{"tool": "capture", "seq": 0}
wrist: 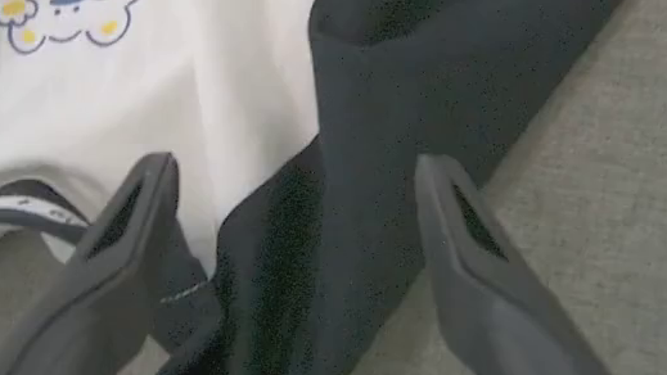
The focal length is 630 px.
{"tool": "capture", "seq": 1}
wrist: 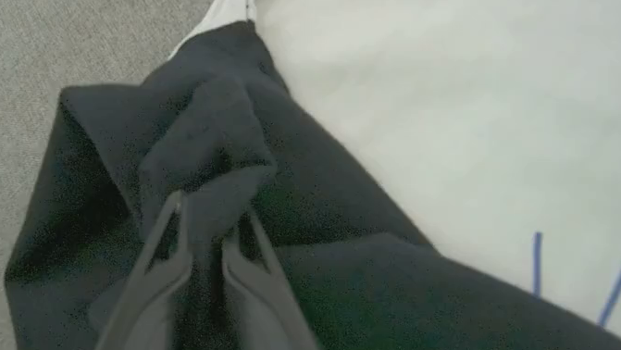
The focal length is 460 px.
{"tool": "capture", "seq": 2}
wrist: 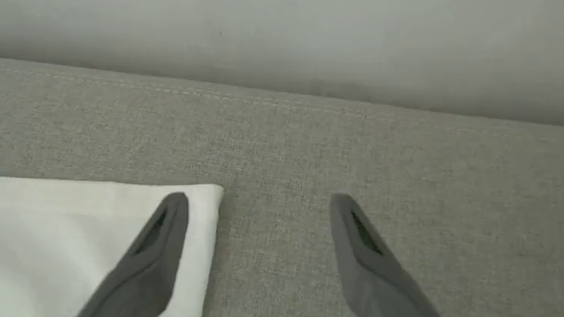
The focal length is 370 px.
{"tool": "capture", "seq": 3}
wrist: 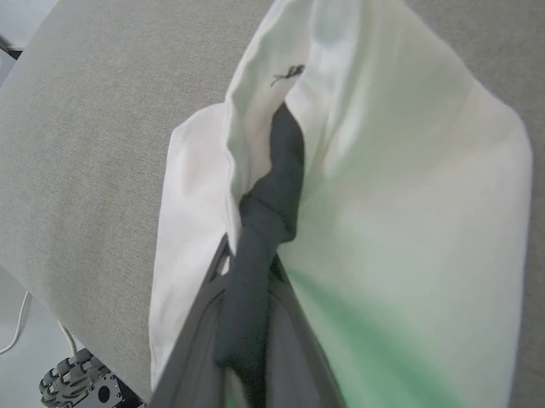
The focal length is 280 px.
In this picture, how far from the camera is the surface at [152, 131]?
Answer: It's roughly 9.2 inches from the lens.
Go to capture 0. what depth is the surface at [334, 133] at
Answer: It's roughly 6.6 inches from the lens.
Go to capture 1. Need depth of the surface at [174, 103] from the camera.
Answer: I'd estimate 5.0 inches.
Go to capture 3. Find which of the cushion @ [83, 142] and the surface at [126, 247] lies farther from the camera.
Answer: The cushion @ [83, 142].
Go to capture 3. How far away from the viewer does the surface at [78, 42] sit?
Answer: It's roughly 13.7 inches from the lens.
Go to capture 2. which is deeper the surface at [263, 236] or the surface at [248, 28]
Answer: The surface at [248, 28] sits farther back.
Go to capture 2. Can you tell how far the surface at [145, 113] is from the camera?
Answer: 9.1 inches, roughly.
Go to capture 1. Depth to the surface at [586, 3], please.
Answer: Approximately 5.6 inches.
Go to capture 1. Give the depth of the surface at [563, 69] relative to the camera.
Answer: Looks like 5.4 inches.
